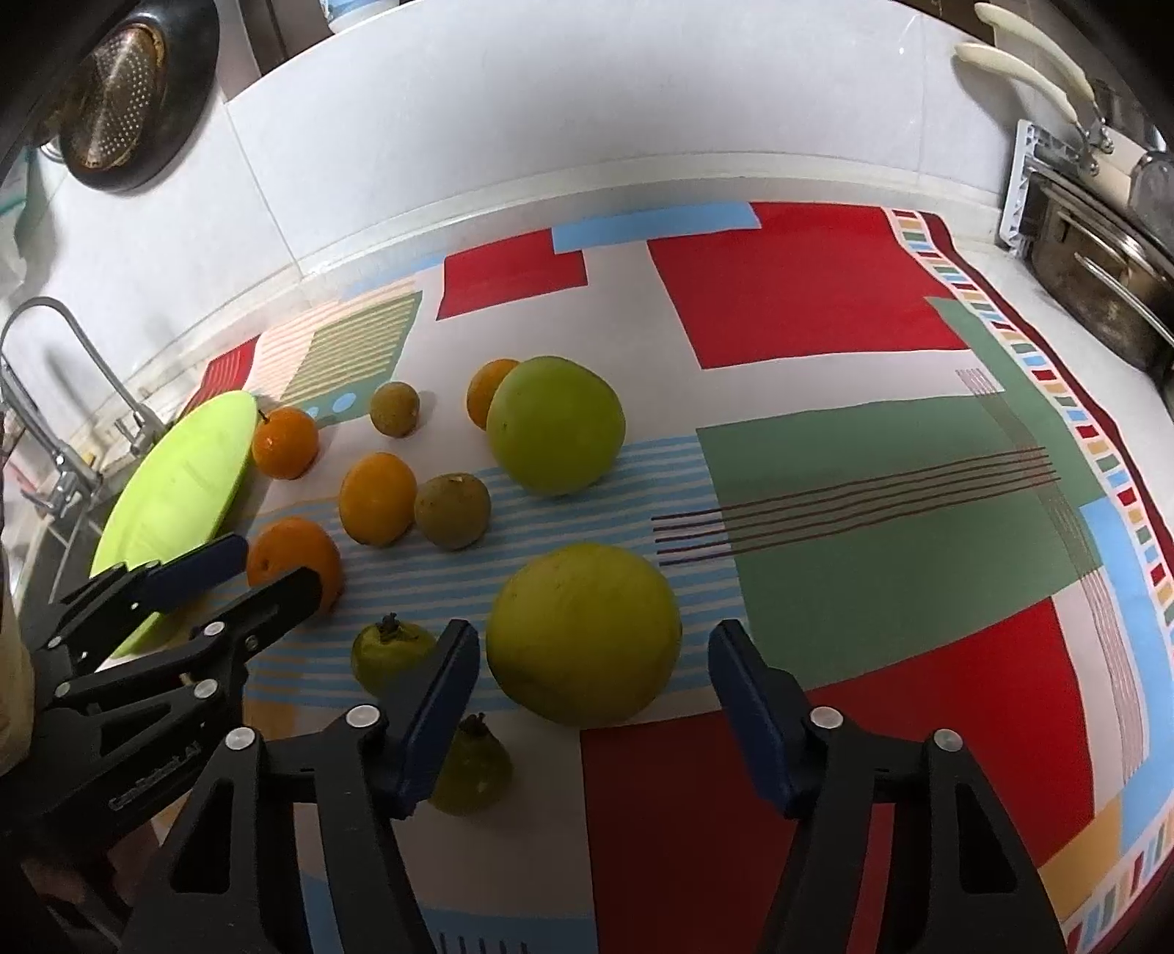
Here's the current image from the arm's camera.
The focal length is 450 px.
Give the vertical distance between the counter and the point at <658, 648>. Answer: 3.3 cm.
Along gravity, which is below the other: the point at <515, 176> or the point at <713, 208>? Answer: The point at <713, 208>.
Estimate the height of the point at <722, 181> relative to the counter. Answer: 3.7 cm.
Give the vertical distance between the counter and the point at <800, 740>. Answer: 5.3 cm.
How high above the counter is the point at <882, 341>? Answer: 0.0 cm.
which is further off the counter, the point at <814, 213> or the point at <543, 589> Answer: The point at <543, 589>.
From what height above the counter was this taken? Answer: 13.6 cm.
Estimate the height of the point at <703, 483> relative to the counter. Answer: 0.0 cm.
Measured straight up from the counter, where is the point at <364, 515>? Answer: 2.0 cm.
